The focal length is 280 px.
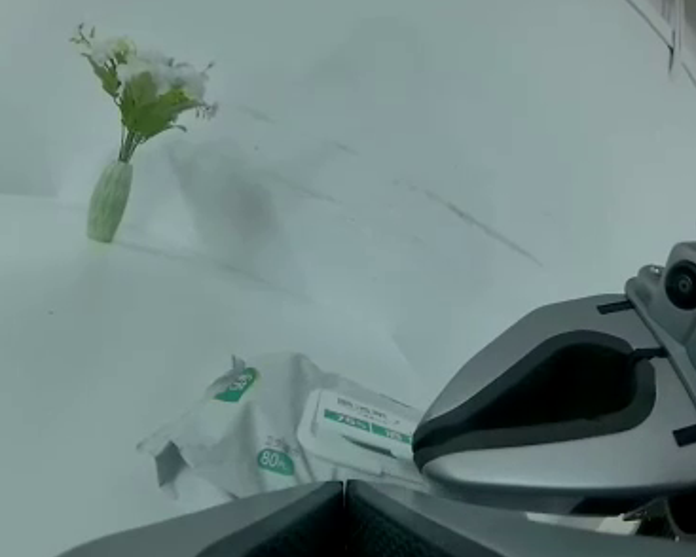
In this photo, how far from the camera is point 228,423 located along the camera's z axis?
103 millimetres

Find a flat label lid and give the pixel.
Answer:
[355, 429]

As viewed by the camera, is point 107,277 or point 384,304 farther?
point 384,304

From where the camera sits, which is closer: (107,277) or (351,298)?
(107,277)

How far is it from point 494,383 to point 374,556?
0.077 metres

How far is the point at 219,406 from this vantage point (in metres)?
0.110

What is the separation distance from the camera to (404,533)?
0.183 ft

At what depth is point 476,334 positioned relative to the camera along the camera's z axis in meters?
0.689

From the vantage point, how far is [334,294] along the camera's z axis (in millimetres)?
651

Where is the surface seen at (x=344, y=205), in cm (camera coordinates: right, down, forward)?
(-0.8, -16.0, 63.7)

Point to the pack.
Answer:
(253, 440)

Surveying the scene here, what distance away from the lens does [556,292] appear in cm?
69.4

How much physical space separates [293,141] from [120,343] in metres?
0.557

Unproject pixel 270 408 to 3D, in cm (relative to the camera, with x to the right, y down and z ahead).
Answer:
(-3.8, 6.1, 12.4)

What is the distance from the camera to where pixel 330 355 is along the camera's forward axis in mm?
374

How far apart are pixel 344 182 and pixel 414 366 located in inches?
18.32

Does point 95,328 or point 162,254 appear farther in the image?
point 162,254

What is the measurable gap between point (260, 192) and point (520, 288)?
668 mm

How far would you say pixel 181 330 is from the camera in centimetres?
25.3
